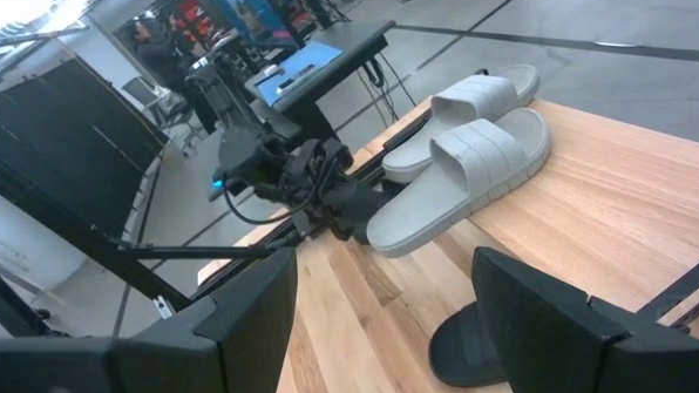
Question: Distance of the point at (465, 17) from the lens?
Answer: That's 3621 mm.

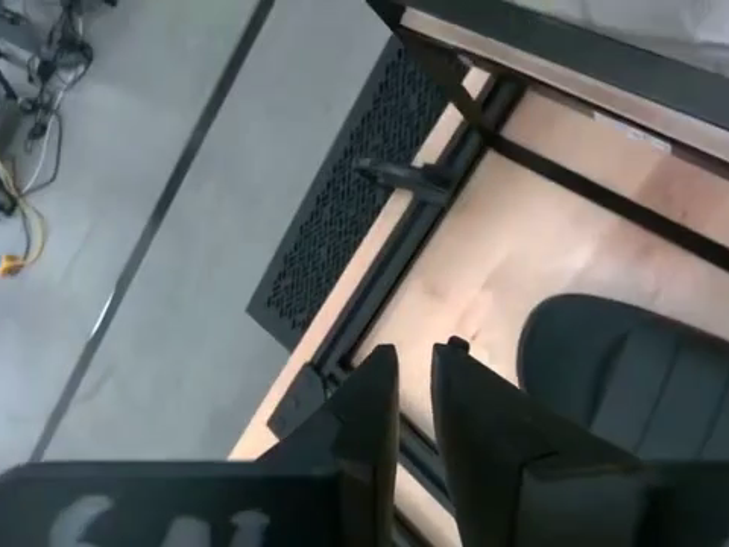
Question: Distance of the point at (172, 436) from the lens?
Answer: That's 1739 mm.

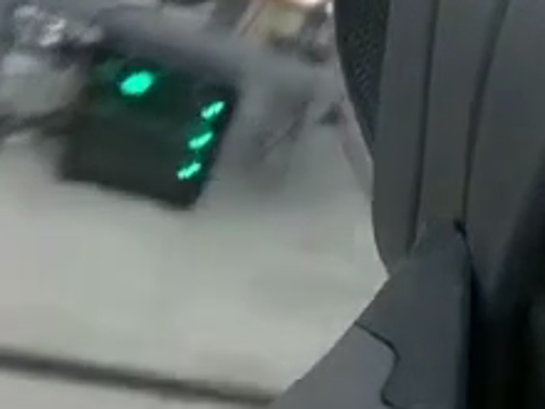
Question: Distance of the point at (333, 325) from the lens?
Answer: That's 2576 mm.

